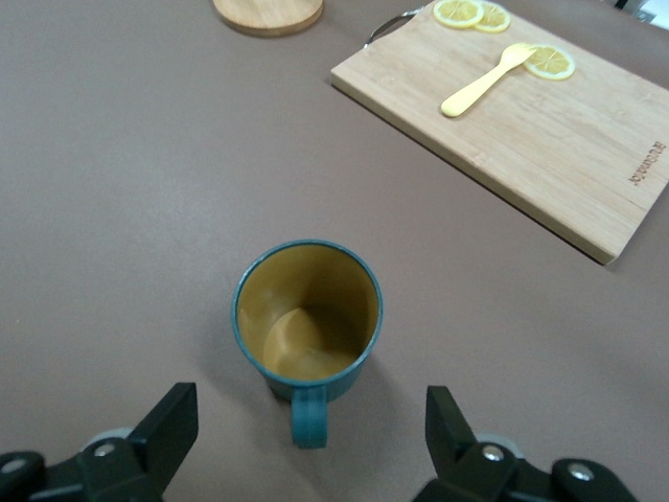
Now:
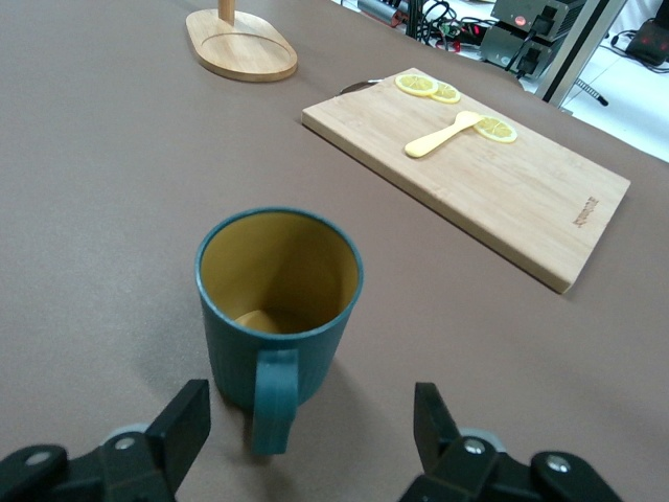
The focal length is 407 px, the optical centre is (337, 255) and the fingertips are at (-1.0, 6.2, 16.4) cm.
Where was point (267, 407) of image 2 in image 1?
[302, 433]
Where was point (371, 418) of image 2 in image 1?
[403, 406]
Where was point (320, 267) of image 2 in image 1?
[347, 282]
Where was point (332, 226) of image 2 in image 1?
[351, 254]
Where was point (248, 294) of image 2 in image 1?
[286, 299]
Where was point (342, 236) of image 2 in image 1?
[360, 263]
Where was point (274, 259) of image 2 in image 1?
[305, 275]
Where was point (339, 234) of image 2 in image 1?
[357, 261]
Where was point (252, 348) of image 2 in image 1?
[287, 385]
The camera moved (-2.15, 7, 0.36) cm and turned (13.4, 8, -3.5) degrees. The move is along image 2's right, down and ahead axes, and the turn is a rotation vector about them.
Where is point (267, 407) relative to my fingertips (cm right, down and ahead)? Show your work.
In image 1: (302, 433)
Lens distortion: small
Corrected for the turn = (302, 433) rotated by (-13.4, -8, 3.5) degrees = (218, 564)
Disparity in y = 564 - 407 = 157 px
Pixels from centre = 564 - 255 = 309 px
Depth = (focal length * move down - pixels from centre * move ahead) / disparity = (407 * 7 - 309 * 0.36) / 157 = (2849 - 111.24) / 157 = 2737.76 / 157 = 17.4 cm
Right of the camera = (x - centre x) * depth / focal length = (267 - 337) * 17.4 / 407 = -3.0 cm
Down from the camera = (y - centre y) * depth / focal length = (407 - 255) * 17.4 / 407 = 6.5 cm
From the fingertips = (right, down, depth) - fingertips = (-3.0, 6.5, 17.4) - (-1.0, 6.2, 16.4) = (-2.0, 0.3, 1.0) cm
Between the fingers? maybe
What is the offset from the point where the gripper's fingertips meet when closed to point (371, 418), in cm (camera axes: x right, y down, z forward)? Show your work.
In image 1: (403, 406)
Lens distortion: small
Corrected for the turn = (403, 406) rotated by (-13.4, -8, 3.5) degrees = (337, 527)
Disparity in y = 527 - 418 = 109 px
Pixels from centre = 527 - 255 = 272 px
Depth = (focal length * move down - pixels from centre * move ahead) / disparity = (407 * 7 - 272 * 0.36) / 109 = (2849 - 97.92) / 109 = 2751.08 / 109 = 25.2 cm
Right of the camera = (x - centre x) * depth / focal length = (371 - 337) * 25.2 / 407 = 2.1 cm
Down from the camera = (y - centre y) * depth / focal length = (418 - 255) * 25.2 / 407 = 10.1 cm
From the fingertips = (right, down, depth) - fingertips = (2.1, 10.1, 25.2) - (-1.0, 6.2, 16.4) = (3.1, 3.9, 8.8) cm
Between the fingers? no
